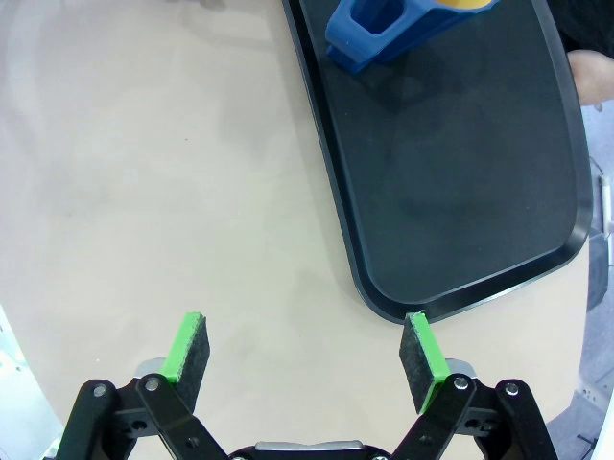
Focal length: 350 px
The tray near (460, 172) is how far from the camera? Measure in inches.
around 10.1 inches
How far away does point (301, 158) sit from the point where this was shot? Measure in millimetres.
around 244 millimetres
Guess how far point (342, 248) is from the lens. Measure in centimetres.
around 25.9 centimetres
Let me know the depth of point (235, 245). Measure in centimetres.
around 25.0 centimetres
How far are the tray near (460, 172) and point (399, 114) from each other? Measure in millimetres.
around 69 millimetres
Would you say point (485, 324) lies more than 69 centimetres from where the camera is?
no
